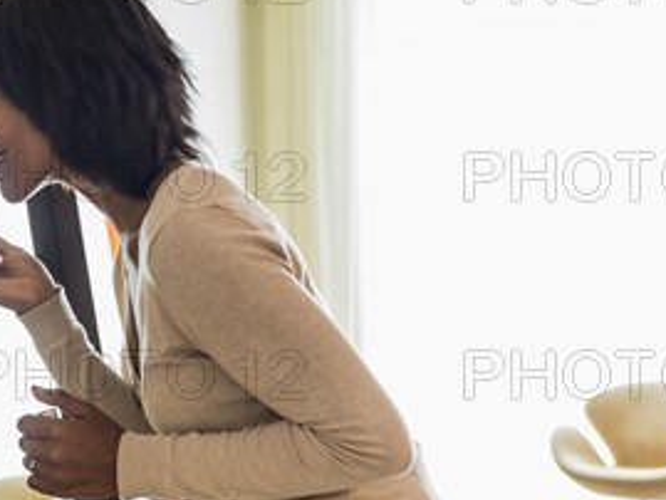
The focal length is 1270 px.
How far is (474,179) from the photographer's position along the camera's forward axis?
5.63 metres

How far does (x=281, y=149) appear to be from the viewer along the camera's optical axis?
18.7 ft

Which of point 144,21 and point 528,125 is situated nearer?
point 144,21

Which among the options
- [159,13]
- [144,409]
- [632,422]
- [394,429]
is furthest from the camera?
[632,422]

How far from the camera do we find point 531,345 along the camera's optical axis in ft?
18.5

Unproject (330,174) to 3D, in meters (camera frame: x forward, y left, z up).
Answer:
(5.68, 0.01, 0.34)

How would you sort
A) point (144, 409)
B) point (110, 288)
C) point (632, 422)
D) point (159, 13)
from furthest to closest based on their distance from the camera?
1. point (632, 422)
2. point (159, 13)
3. point (110, 288)
4. point (144, 409)

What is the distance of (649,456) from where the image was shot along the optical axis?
503 centimetres

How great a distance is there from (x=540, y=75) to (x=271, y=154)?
4.03 ft

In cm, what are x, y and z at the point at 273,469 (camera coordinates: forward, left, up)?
(105, 5, -18)

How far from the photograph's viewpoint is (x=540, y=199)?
5664mm

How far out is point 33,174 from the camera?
44.9 inches

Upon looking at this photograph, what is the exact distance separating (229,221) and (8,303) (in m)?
0.32

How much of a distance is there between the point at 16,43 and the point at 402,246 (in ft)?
15.2

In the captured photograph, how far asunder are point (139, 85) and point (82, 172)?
0.10 meters

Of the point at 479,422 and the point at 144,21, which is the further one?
the point at 479,422

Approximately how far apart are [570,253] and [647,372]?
0.59m

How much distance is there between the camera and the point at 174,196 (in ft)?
3.52

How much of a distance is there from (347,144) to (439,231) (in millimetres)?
558

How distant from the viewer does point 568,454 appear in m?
4.84

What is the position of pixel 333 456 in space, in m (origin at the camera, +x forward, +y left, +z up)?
(1.03, 0.00, -0.17)

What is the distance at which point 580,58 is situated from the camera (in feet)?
18.5

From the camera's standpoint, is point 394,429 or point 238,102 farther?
point 238,102
